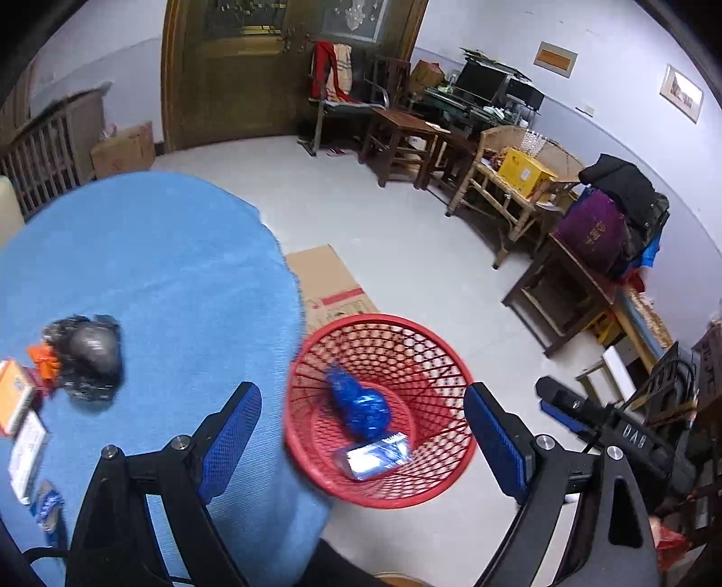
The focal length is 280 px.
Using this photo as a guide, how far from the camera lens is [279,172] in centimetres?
171.4

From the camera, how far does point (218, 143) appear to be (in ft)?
6.421

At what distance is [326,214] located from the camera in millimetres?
1487

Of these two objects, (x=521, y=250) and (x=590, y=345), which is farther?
(x=521, y=250)

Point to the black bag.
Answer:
(93, 357)

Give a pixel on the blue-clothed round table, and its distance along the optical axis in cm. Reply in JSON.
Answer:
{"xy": [149, 271], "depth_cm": 29.0}

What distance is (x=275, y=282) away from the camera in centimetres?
32.9

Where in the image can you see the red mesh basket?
(433, 361)

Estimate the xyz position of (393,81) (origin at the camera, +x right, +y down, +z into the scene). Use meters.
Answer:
(0.320, -2.187, 1.975)

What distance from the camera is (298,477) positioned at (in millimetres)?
251

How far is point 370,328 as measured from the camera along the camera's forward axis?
1.269ft

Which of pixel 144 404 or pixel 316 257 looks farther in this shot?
pixel 316 257

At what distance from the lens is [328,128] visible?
2204 millimetres

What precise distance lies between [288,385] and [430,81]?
2.839 meters

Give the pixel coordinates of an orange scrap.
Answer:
(43, 359)

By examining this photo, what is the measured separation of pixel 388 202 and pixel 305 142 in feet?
3.617

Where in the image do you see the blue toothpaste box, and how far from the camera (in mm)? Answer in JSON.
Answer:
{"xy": [375, 456], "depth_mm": 319}

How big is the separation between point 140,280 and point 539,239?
6.517 feet

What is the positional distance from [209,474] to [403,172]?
2.332m

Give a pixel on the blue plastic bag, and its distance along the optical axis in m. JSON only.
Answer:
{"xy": [359, 407], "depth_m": 0.362}

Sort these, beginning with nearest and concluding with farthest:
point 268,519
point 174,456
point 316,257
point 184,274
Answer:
point 174,456
point 268,519
point 184,274
point 316,257

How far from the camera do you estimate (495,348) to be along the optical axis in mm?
1116

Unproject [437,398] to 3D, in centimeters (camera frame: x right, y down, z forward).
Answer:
(11.3, 12.9, 38.0)
